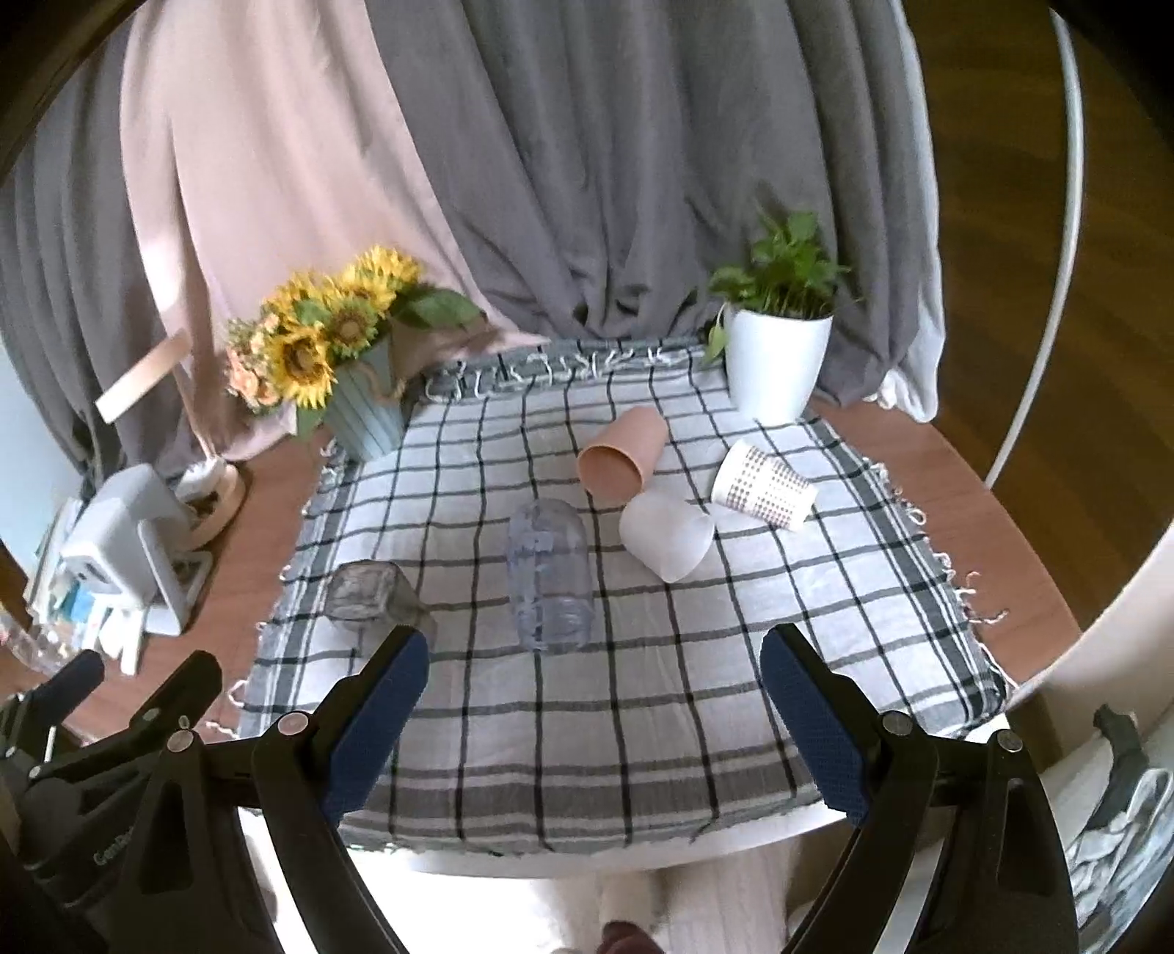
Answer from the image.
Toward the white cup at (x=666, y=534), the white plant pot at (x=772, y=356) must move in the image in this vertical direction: down.
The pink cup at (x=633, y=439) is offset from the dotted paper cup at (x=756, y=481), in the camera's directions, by 11.0 cm left, 4.4 cm up and 4.4 cm forward.
